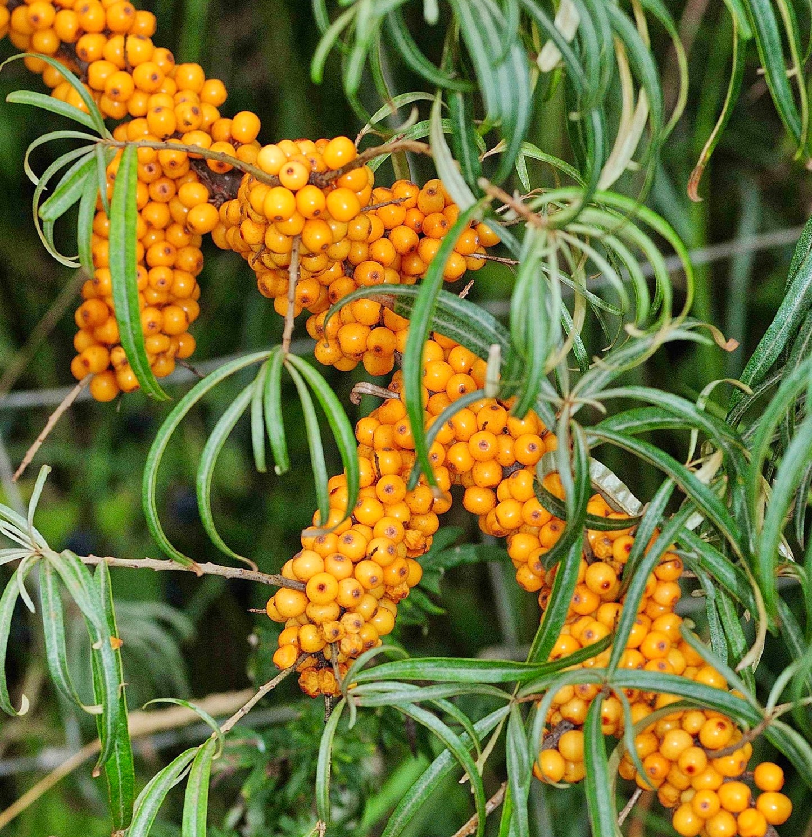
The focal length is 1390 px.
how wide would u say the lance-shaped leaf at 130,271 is 0.3 inches
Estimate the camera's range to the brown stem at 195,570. 13.4 inches
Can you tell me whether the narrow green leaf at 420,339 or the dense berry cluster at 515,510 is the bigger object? the dense berry cluster
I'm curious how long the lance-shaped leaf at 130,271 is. 2.4 inches
